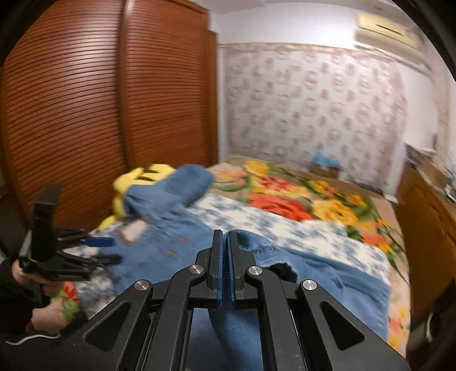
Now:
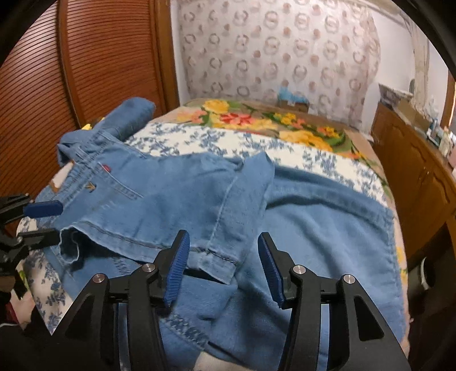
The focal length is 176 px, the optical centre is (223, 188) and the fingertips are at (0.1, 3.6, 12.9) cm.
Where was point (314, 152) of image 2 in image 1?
[341, 241]
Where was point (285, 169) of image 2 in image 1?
[317, 258]
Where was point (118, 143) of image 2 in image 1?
[191, 216]
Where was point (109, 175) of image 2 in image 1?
[188, 247]
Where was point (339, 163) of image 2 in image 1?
[359, 250]
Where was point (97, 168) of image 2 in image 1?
[175, 237]
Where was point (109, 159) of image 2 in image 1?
[185, 231]
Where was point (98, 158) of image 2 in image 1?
[174, 227]
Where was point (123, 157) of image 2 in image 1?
[197, 231]
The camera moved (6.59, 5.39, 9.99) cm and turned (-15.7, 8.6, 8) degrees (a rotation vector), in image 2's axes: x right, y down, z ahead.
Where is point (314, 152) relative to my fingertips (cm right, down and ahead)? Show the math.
Match in image 1: (341, 241)
Lens distortion: too large to triangulate
Estimated depth ~ 29.0 cm
Right of the camera ~ 16.9 cm
Down from the camera ~ -6.7 cm
From the fingertips = (right, down, depth) - fingertips = (16.9, -6.7, 29.0) - (0.1, 3.6, 12.9) = (16.8, -10.3, 16.1) cm
Between the fingers? no
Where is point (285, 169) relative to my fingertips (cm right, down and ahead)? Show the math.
Match in image 1: (317, 258)
Lens distortion: too large to triangulate
Estimated depth ~ 23.4 cm
Right of the camera ~ 8.7 cm
Down from the camera ~ -2.6 cm
From the fingertips = (right, down, depth) - fingertips = (8.7, -2.6, 23.4) - (0.1, 3.6, 12.9) = (8.6, -6.2, 10.5) cm
Between the fingers? no
